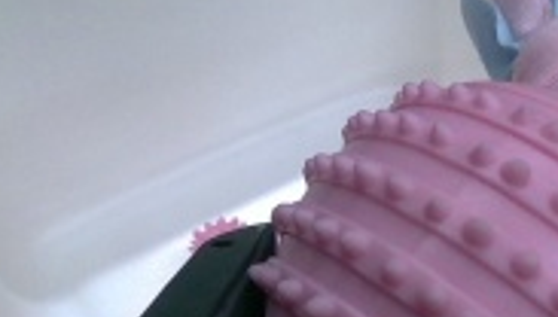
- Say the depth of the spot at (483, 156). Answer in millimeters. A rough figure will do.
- 69 millimeters.
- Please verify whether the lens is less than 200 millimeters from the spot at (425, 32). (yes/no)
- No.
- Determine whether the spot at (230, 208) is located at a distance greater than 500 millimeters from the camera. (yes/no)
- No.
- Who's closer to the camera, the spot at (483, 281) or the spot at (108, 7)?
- The spot at (483, 281).
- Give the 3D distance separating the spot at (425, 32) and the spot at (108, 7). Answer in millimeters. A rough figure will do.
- 164 millimeters.
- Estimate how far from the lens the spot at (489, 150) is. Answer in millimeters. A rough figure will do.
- 69 millimeters.
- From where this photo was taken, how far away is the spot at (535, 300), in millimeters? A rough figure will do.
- 63 millimeters.
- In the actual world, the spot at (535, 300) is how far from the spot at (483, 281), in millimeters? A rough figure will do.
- 6 millimeters.
